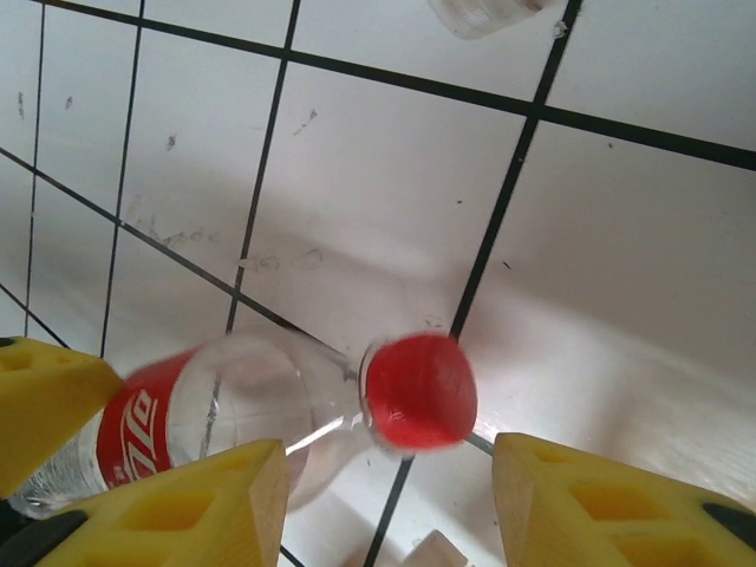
**Verify: TCP axis passes within 2cm of the red cap at (421, 398). (Y/N)**
Y

**how far ahead of the gripper tips is the red cap at (421, 398) along its axis
Answer in centimeters.**
1.9cm

